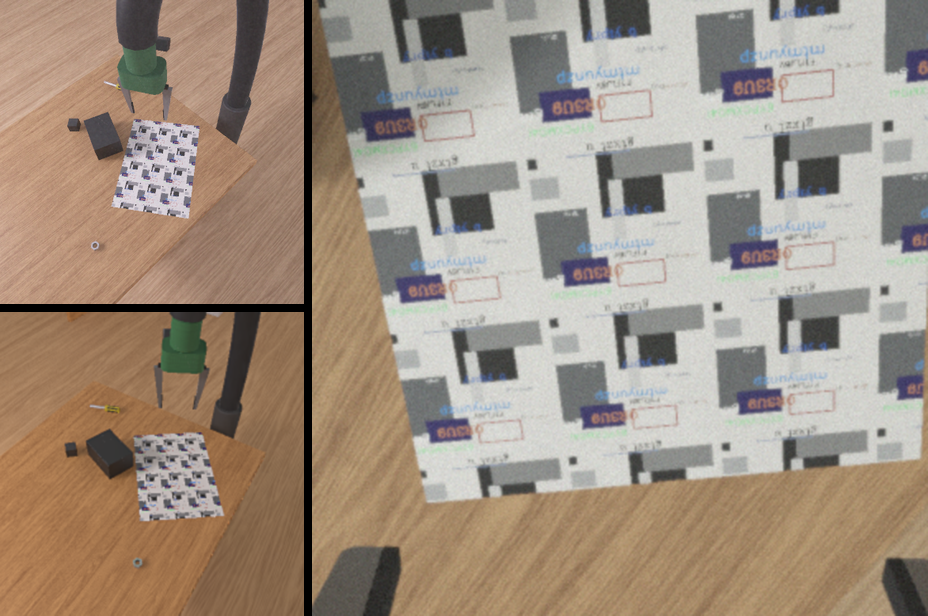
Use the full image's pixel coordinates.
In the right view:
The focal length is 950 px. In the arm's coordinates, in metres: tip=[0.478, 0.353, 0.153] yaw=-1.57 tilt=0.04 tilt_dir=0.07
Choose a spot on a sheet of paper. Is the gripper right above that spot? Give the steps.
Sheet of paper: pixel (642, 188)
Going straight down, the gripper lands at: (610, 148)
Gap right in the image ≈ 0.012 m
Gap up in the image ≈ -0.015 m
Image right, in the arm's axes = (cos(yaw), sin(yaw)) = (cos(-1.57), sin(-1.57)) = (0.001, -1.000)
Image up, in the arm's axes = (-sin(yaw), cos(yaw)) = (1.000, 0.001)
Move = gap right × image right + gap up × image up = 0.012 × (0.001, -1.000) + (-0.015) × (1.000, 0.001) = (-0.015, -0.012) m
New position = tip + move = (0.478, 0.353) + (-0.015, -0.012) = (0.463, 0.341) m
Length of the move = √((-0.015)² + (-0.012)²) = 0.019 m
Lined up (within 0.02 m)? 0.019 < 0.02, so yes
